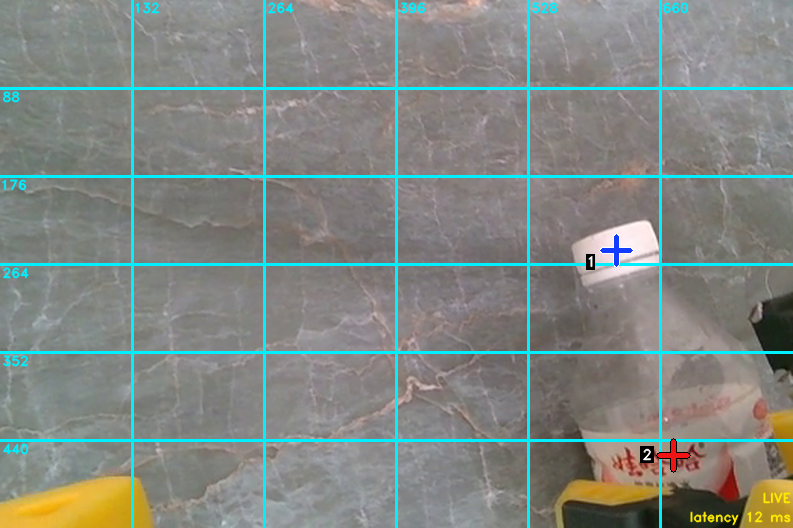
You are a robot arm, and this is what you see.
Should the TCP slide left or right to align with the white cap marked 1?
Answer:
right
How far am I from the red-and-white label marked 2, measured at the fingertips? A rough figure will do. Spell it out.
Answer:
thirteen centimetres
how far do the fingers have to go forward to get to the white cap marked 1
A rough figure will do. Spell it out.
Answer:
fourteen centimetres
